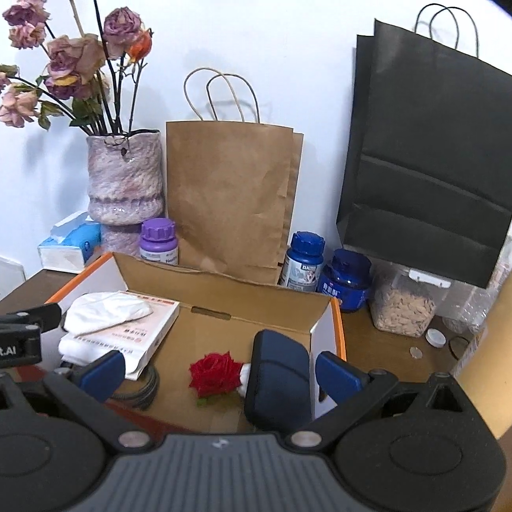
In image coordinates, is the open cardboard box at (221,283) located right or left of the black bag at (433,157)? Left
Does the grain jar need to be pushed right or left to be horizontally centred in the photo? Left
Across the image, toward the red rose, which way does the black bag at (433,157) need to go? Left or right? Left
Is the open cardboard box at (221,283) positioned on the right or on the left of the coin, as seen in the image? Left
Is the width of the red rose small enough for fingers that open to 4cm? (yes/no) No
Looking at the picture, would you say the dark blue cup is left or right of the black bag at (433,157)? Left
